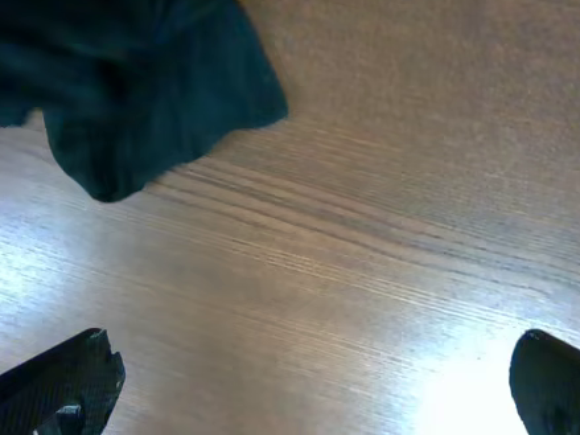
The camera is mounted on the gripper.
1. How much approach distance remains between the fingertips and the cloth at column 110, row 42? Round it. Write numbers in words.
Twenty-three centimetres
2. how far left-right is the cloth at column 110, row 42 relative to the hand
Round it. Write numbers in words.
Left by fourteen centimetres
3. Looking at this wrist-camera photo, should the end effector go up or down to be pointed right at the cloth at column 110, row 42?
Up
